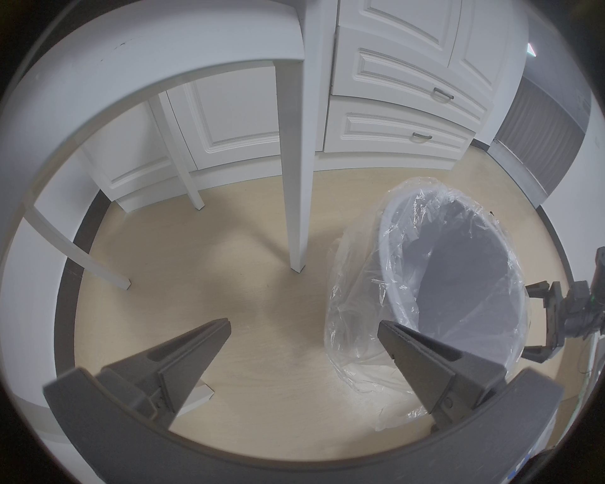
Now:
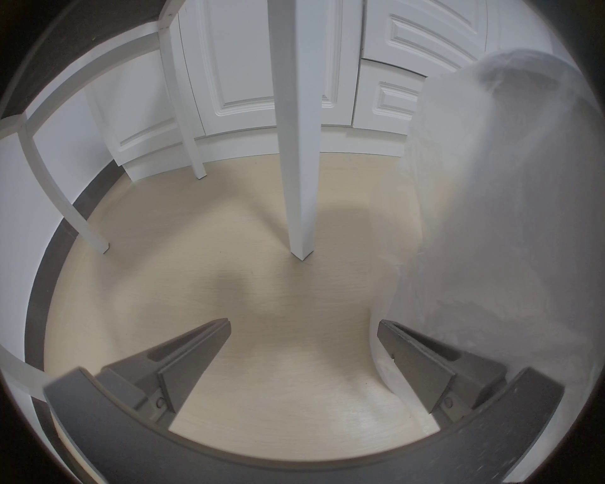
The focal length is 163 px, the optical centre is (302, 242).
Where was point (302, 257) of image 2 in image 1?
[298, 270]
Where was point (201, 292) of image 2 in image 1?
[236, 305]
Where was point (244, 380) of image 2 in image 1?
[279, 353]
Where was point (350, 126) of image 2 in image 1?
[321, 151]
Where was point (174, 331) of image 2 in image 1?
hidden
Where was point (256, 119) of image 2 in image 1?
[243, 154]
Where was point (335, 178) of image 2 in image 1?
[313, 201]
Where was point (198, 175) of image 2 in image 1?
[197, 206]
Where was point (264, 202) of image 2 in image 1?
[263, 229]
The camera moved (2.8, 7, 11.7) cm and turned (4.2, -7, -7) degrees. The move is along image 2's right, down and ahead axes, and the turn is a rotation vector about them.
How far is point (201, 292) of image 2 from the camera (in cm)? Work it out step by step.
In image 1: (236, 305)
Lens distortion: too large to triangulate
Depth ~ 20.5 cm
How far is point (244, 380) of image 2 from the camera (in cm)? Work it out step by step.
In image 1: (279, 353)
Lens distortion: too large to triangulate
Depth ~ 14.3 cm
